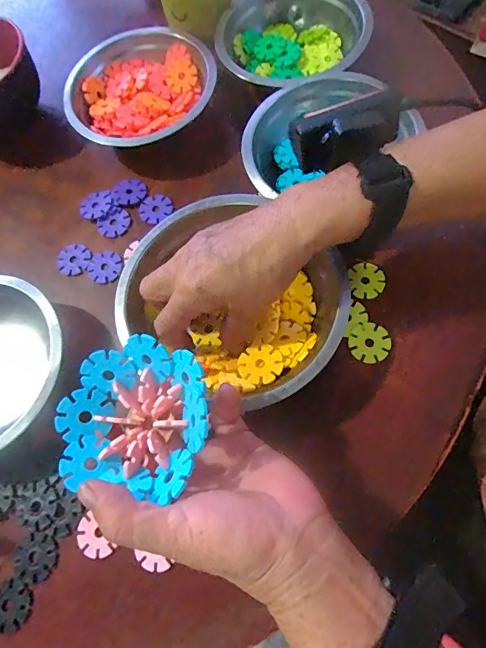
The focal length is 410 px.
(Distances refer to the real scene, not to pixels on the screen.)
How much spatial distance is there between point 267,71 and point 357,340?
0.29 m

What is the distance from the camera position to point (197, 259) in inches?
10.36

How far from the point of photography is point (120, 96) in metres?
0.41

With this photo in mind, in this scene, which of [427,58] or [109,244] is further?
[427,58]

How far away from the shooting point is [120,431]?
247mm

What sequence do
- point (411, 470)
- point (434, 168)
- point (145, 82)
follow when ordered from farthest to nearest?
1. point (145, 82)
2. point (411, 470)
3. point (434, 168)

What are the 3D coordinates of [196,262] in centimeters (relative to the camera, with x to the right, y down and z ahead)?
(-3.0, -3.9, 26.2)

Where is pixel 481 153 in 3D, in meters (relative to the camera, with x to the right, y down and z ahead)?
(0.137, -0.098, 0.235)

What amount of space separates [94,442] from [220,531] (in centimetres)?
9.6

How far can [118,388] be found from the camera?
23.9 centimetres

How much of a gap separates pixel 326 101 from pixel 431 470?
315 mm

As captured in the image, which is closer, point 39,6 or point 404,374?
point 404,374

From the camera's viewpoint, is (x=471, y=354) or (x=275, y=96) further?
(x=275, y=96)

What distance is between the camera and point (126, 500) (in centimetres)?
19.4

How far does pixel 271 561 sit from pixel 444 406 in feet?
0.60

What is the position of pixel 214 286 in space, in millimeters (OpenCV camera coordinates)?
(-18, -23, 256)

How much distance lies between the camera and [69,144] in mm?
418

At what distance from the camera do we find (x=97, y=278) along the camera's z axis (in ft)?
1.20

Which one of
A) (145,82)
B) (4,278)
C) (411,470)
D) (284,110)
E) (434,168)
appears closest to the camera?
(434,168)

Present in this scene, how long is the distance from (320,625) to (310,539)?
0.03 metres

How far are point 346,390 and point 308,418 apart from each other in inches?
1.43

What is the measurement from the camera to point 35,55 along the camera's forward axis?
1.553 ft

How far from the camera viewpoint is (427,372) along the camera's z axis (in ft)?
1.01
